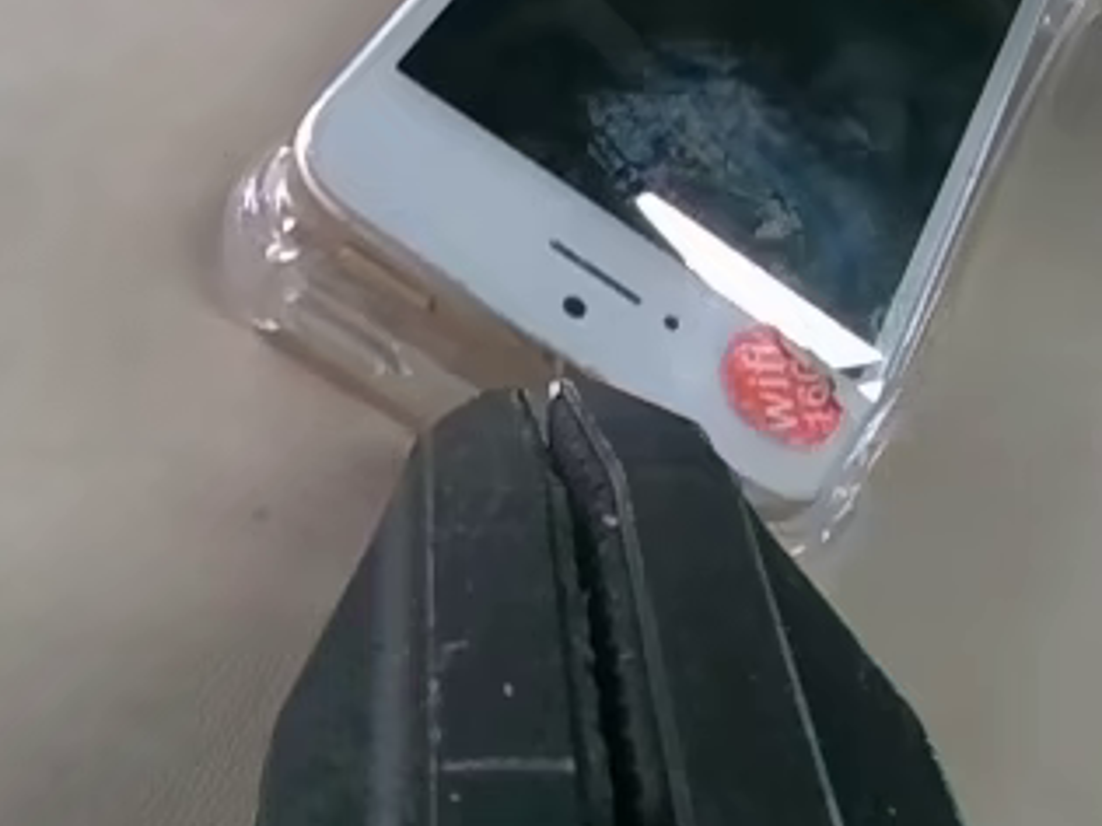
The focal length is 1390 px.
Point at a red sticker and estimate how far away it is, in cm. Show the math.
Position in the image: (781, 390)
Opposite edges: (728, 354), (835, 426)
Apparent size = √((835 - 728)² + (426 - 354)²) = 129 px
True size ≈ 1.2 cm
Depth = focal length · true size / apparent size = 1390 · 1.2 / 129 = 12.9 cm
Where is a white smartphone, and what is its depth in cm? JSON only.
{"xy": [687, 103], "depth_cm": 14.1}
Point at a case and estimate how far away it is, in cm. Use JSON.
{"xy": [344, 302], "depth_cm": 12.6}
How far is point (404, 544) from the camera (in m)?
0.08
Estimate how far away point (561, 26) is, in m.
0.14
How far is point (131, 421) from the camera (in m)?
0.11
